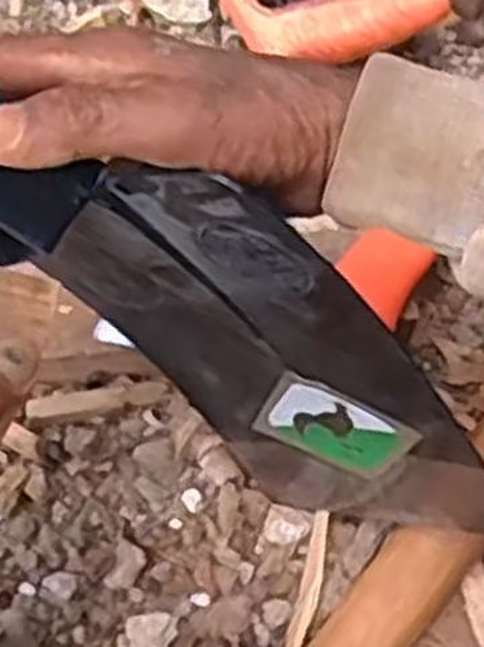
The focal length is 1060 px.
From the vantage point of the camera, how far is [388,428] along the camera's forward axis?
0.45 metres

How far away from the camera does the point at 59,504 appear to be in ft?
1.80

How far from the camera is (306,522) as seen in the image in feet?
1.77

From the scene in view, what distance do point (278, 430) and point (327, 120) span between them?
0.646 ft

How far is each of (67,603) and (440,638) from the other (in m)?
0.18

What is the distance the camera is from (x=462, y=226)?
1.189 feet

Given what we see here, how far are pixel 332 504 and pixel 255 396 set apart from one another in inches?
3.39

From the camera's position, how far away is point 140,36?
1.182 feet

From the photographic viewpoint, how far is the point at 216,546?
1.788 feet

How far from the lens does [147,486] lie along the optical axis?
0.55m

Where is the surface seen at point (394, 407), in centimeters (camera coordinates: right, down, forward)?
(6.2, 3.4, 42.9)

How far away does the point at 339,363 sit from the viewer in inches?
16.83

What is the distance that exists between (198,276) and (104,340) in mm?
136

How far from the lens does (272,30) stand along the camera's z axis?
1.926ft

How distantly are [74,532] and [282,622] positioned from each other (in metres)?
0.11

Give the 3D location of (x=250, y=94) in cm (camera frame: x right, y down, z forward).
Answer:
(0.3, -7.4, 33.7)

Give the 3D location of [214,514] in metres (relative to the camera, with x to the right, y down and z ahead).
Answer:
(-0.013, 0.095, 0.544)

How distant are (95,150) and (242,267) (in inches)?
3.30
